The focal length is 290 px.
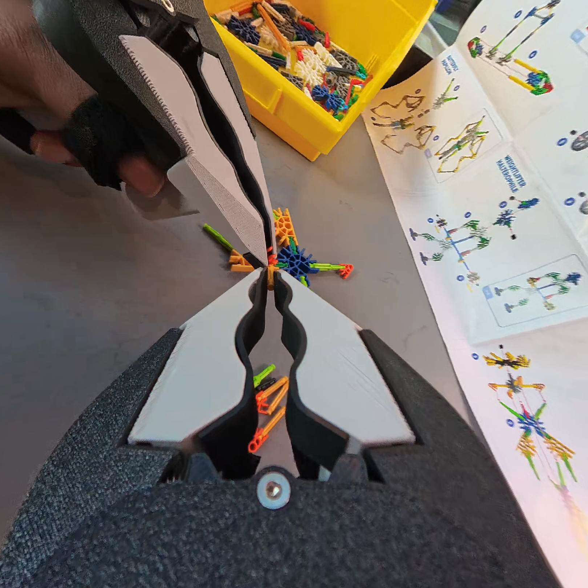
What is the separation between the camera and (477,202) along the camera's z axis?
339 mm

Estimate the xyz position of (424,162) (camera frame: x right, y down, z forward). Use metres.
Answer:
(0.162, -0.163, 0.390)

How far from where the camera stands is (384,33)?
424 millimetres

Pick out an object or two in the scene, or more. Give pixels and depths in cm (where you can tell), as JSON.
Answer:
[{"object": "printed instruction sheet", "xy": [514, 225], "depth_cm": 31.0}, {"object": "thin orange rod", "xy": [270, 281]}, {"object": "yellow bin", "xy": [389, 28], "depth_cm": 41.9}]

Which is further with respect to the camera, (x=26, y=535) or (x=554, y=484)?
(x=554, y=484)

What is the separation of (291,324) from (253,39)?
1.259 feet

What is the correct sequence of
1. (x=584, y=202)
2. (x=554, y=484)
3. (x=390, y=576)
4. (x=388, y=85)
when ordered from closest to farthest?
(x=390, y=576), (x=554, y=484), (x=584, y=202), (x=388, y=85)

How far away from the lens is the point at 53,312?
149 millimetres

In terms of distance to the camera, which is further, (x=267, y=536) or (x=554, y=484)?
(x=554, y=484)

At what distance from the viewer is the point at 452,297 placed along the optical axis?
12.57 inches

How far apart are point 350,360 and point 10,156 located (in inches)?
9.30

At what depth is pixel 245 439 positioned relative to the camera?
7.2 centimetres

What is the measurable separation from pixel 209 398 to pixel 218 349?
0.058 feet

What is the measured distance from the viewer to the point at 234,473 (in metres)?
0.158

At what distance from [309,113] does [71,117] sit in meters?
0.196

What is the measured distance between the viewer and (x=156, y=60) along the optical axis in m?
0.106

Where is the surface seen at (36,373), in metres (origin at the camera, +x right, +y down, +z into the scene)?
(-0.128, 0.040, 0.135)

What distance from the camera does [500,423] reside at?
0.867 feet
